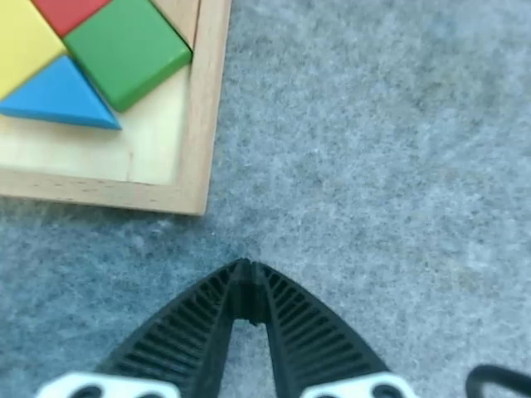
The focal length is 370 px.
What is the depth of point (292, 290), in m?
0.108
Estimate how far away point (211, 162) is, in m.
0.142
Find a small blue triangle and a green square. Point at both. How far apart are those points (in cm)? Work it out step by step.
Small blue triangle: at (60, 95), depth ≈ 13.6 cm
Green square: at (126, 46), depth ≈ 13.8 cm
Difference in the image plane ≈ 3.0 cm
Depth difference = 13.8 - 13.6 = 0.2 cm
Distance = √(difference in the image plane² + depth difference²) = √(3.0² + 0.2²) = 3.0 cm
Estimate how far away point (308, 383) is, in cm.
7.9
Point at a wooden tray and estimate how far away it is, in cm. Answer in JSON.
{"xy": [152, 165], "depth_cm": 14.1}
